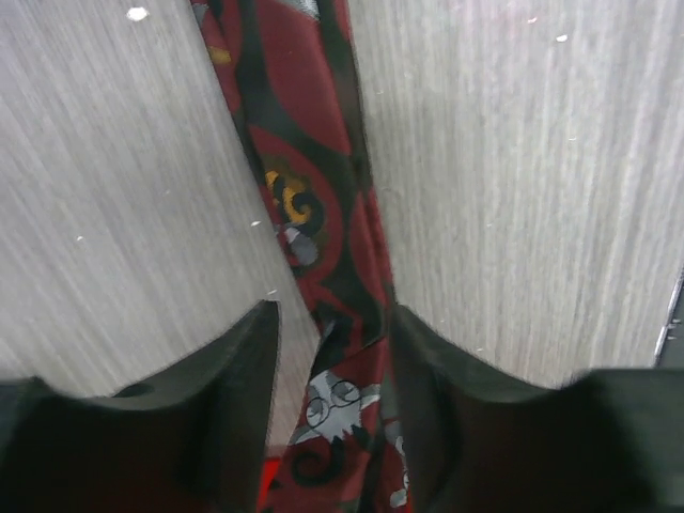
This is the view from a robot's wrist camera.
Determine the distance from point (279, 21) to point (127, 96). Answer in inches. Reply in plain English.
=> 2.5 inches or so.
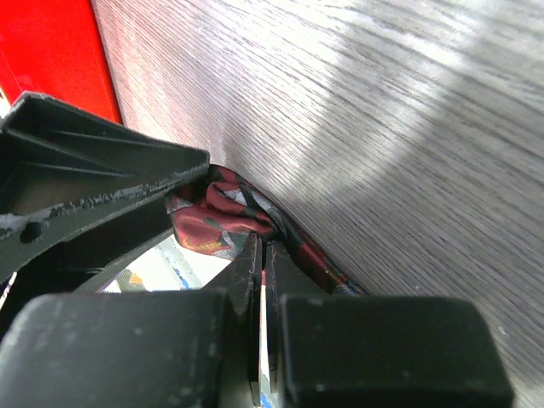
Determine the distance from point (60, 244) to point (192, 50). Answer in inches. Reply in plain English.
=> 4.3 inches or so.
